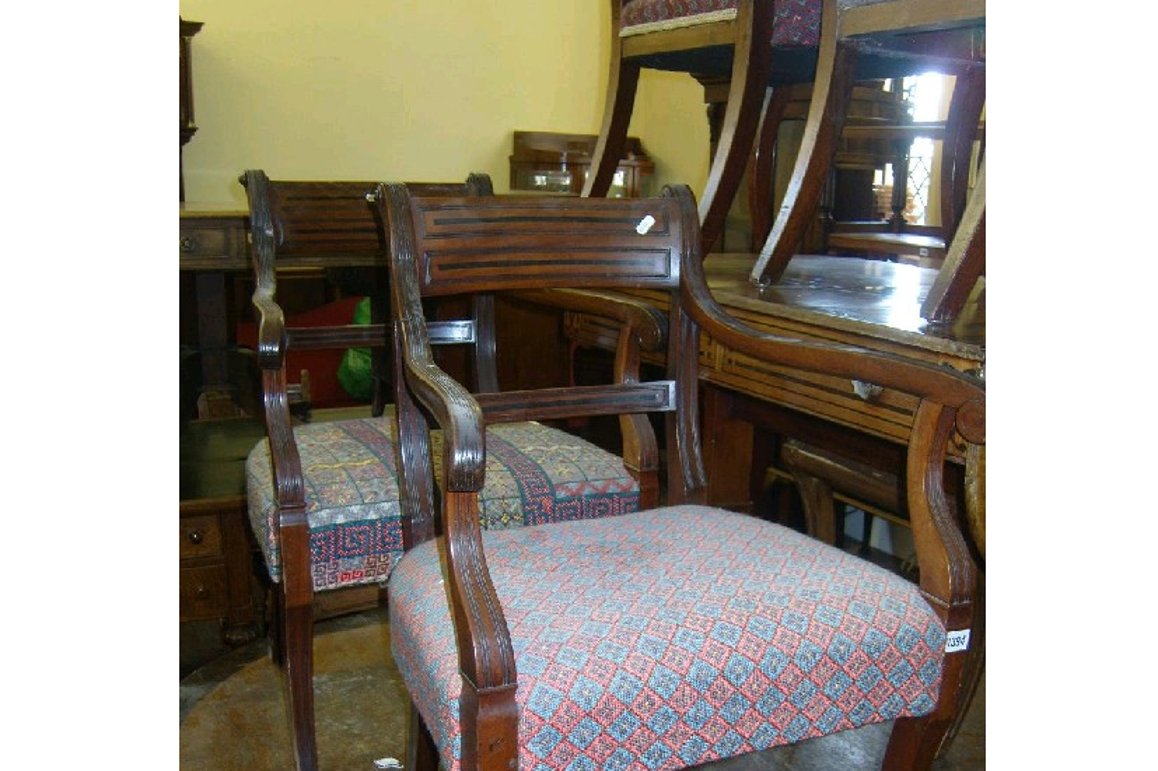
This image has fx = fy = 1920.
How far from the camera would you say the second mahogany armchair located at <352, 458> is?
roughly 2.49 meters
What length does the chair seat cushion located at <668, 644> have?
roughly 0.54 meters
